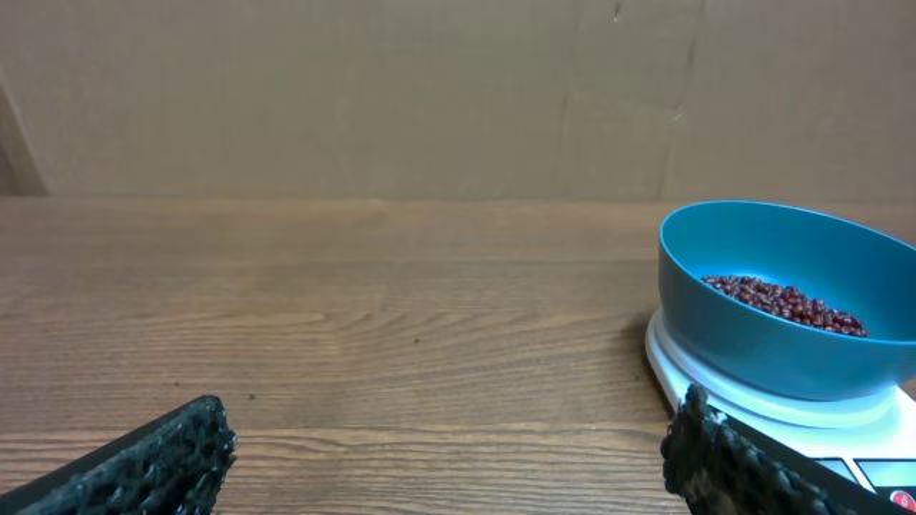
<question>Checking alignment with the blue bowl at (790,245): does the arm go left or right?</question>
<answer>right</answer>
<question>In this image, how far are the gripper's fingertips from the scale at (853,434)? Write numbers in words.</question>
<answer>thirty centimetres</answer>
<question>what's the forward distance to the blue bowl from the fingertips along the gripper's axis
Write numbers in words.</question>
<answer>twenty-six centimetres</answer>
